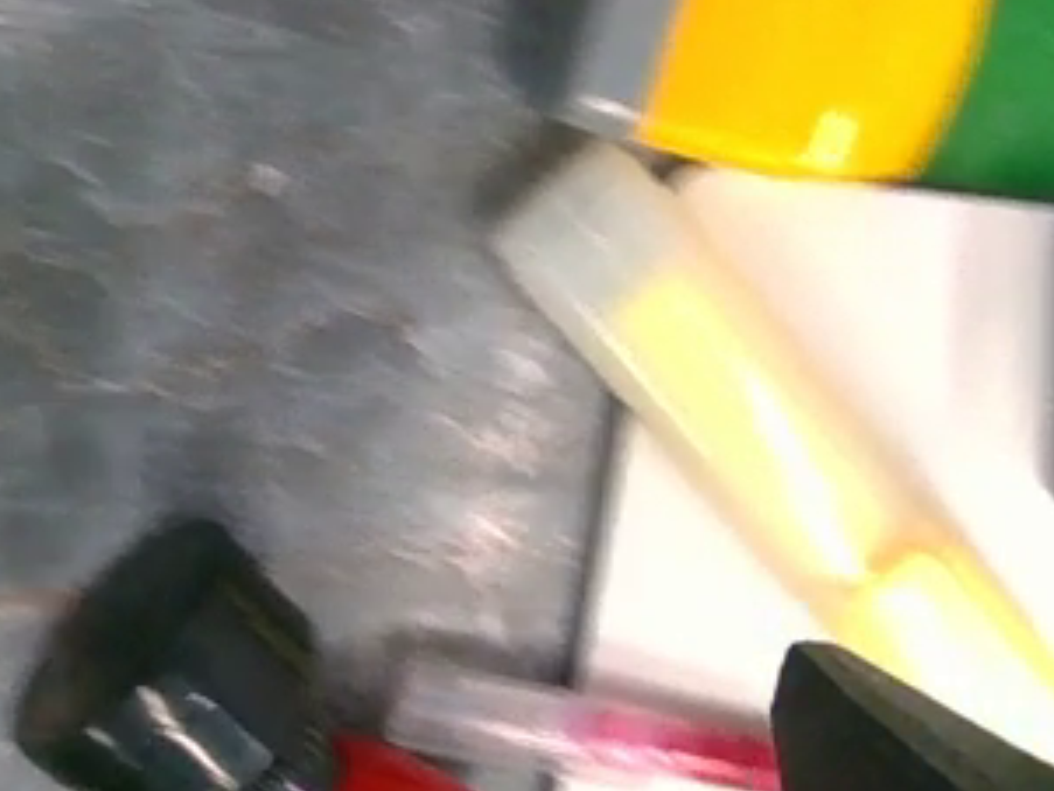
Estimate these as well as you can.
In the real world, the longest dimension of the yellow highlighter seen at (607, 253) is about 11 centimetres.
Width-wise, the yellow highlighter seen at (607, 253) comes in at 2 centimetres.
